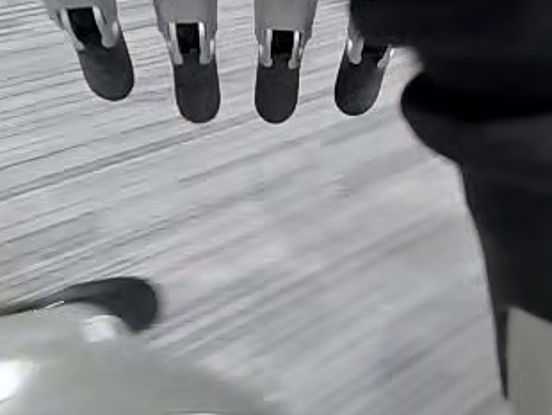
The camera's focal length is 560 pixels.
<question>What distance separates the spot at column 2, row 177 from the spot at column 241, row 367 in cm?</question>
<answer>around 31.7 cm</answer>
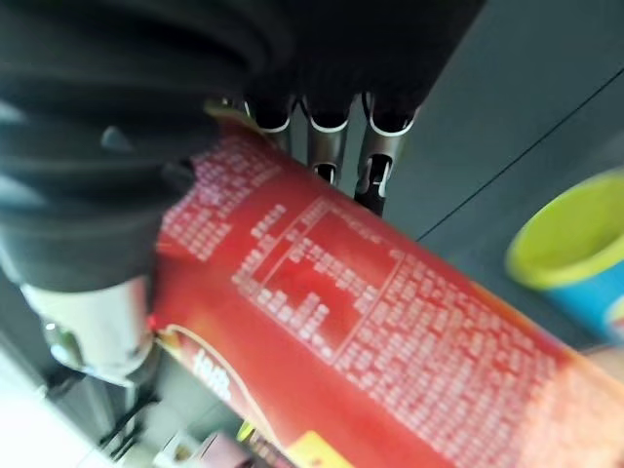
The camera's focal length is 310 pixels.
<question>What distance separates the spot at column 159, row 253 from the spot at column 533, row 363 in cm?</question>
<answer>around 9.6 cm</answer>
